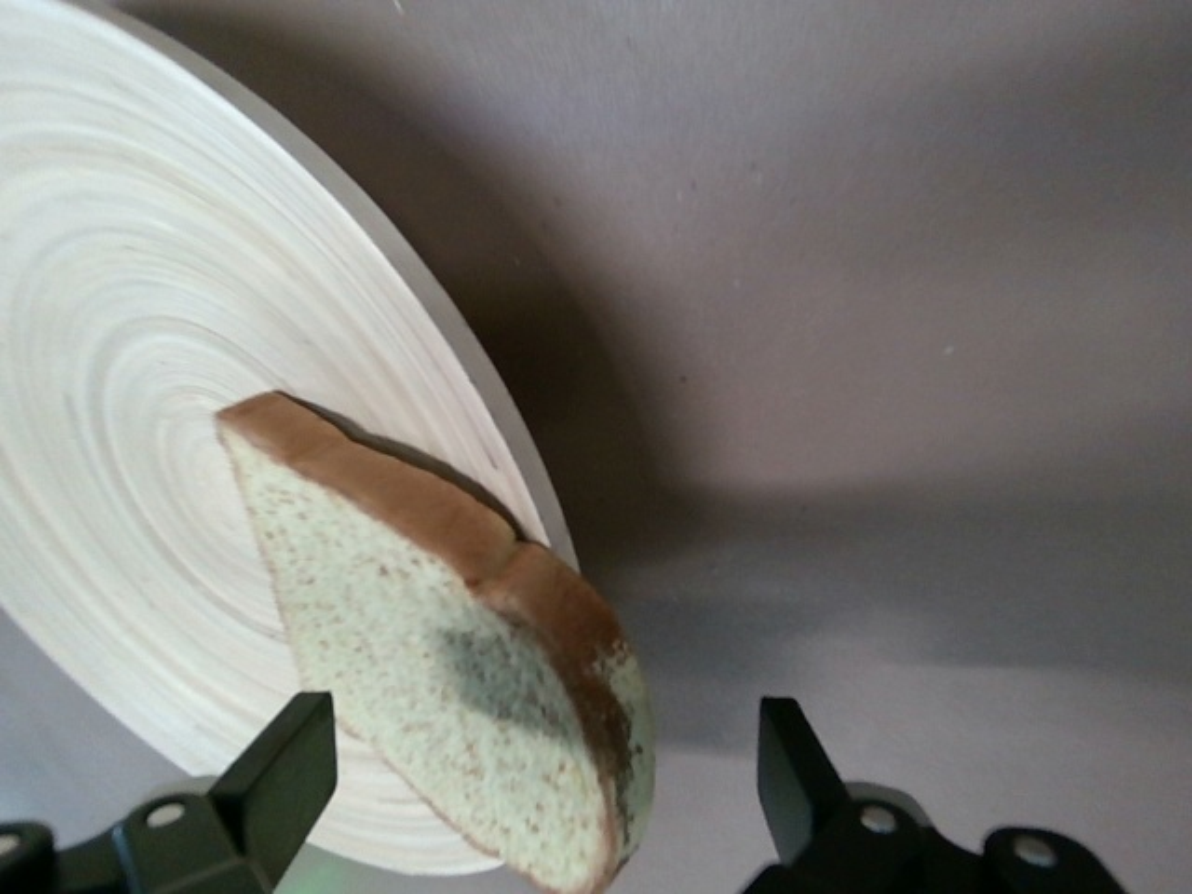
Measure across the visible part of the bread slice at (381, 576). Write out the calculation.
Actual span ≈ 14.7 cm
Opposite edges: (218, 425), (646, 821)
Span in the image = √((646 - 218)² + (821 - 425)²) = 583 px
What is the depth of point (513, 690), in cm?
15.4
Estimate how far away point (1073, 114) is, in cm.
11.9
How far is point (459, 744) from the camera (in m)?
0.18
